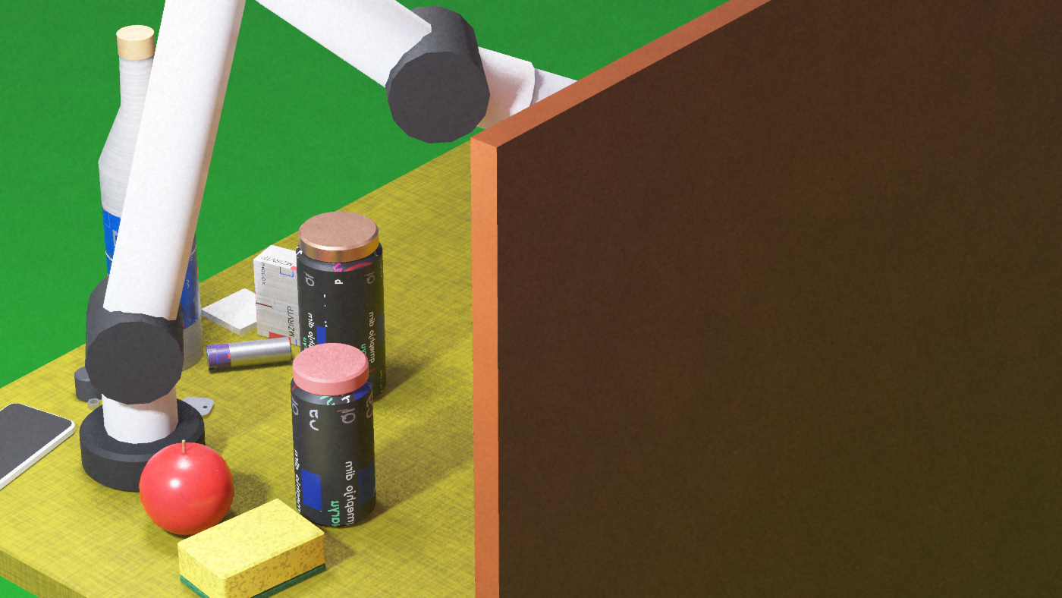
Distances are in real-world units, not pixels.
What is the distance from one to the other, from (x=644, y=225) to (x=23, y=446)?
28.25 inches

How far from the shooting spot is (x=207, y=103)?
2133 millimetres

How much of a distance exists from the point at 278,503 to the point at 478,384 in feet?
1.586

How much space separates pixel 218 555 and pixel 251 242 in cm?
188.8

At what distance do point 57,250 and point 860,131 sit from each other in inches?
85.75

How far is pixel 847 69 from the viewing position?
6.379 ft

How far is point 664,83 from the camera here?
1773 mm

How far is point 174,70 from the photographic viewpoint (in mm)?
2116

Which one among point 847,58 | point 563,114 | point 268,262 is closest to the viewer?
point 563,114

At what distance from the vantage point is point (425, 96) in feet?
6.936

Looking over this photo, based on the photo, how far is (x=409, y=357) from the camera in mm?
2452

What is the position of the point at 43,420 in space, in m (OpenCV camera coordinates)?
(-0.400, 0.100, 2.347)

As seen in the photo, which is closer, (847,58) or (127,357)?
(847,58)

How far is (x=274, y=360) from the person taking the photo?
2.433 metres

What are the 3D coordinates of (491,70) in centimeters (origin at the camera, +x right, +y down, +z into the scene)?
(-3.0, -17.1, 213.8)

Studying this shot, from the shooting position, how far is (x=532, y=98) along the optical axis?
2.153 metres

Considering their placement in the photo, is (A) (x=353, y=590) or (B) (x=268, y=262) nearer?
(A) (x=353, y=590)
